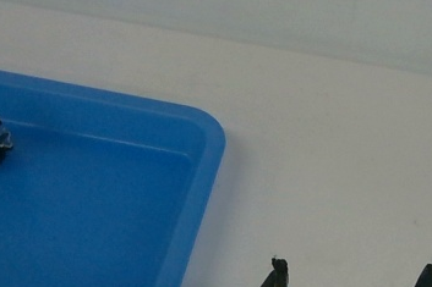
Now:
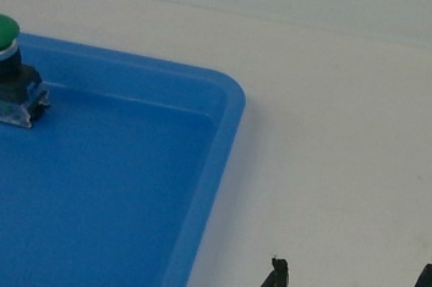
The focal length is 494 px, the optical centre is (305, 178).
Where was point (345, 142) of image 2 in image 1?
[336, 181]
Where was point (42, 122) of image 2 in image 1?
[3, 167]
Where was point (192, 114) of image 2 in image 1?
[170, 153]
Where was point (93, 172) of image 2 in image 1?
[58, 225]
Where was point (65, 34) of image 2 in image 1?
[34, 65]
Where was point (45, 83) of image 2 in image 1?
[10, 123]
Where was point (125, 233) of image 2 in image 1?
out of view
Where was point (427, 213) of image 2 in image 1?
[425, 261]
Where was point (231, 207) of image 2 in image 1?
[210, 261]
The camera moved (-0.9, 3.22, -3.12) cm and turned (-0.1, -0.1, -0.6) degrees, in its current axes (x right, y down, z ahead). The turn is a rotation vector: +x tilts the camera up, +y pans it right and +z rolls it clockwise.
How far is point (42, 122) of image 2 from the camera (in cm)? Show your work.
Same point in image 1: (3, 167)
Lens distortion: small
With the camera's turn undone = (3, 167) rotated by (0.1, 0.1, 0.6) degrees = (4, 163)
Parallax in y = 163 - 122 = 41 px
Pixels from centre = 163 - 178 = -15 px
Depth = (focal length × move down - pixels from centre × move ahead) / parallax = (494 × 3.22 - (-15) × (-3.12)) / 41 = (1590.68 - 46.8) / 41 = 1543.88 / 41 = 37.7 cm
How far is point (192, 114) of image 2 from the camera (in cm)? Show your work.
Same point in image 1: (170, 153)
Lens distortion: small
With the camera's turn undone = (170, 153) rotated by (0.1, 0.1, 0.6) degrees = (171, 151)
Parallax in y = 151 - 114 = 37 px
Pixels from centre = 151 - 178 = -27 px
Depth = (focal length × move down - pixels from centre × move ahead) / parallax = (494 × 3.22 - (-27) × (-3.12)) / 37 = (1590.68 - 84.24) / 37 = 1506.44 / 37 = 40.7 cm
